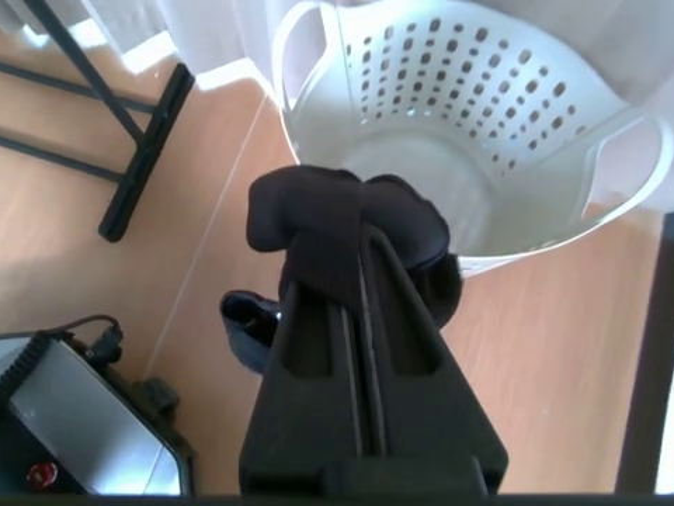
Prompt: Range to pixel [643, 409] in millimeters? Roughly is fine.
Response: Approx. 799 mm

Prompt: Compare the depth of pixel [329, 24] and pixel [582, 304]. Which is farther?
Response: Pixel [582, 304]

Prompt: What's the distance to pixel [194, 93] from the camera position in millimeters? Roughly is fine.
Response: Approx. 986 mm

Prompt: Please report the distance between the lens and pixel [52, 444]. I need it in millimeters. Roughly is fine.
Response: Approx. 570 mm

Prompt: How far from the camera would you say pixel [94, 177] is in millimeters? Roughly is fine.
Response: Approx. 924 mm

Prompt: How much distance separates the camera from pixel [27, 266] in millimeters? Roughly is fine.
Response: Approx. 874 mm

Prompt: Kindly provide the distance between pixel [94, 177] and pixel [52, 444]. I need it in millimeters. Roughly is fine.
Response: Approx. 555 mm

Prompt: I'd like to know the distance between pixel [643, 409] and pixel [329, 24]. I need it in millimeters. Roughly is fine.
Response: Approx. 796 mm

